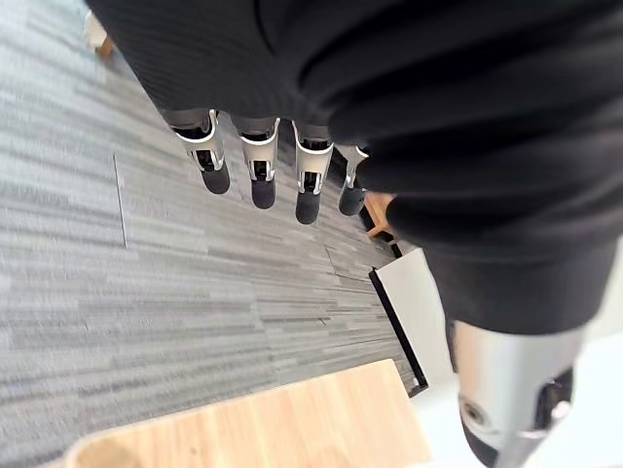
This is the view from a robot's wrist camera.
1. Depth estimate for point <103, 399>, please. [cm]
48.1 centimetres
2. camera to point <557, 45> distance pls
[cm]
4.1 centimetres
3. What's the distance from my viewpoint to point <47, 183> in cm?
61.4 centimetres
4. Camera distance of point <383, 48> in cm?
4.9 centimetres
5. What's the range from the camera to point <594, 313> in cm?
6.1 centimetres
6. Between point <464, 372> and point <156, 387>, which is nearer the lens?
point <464, 372>
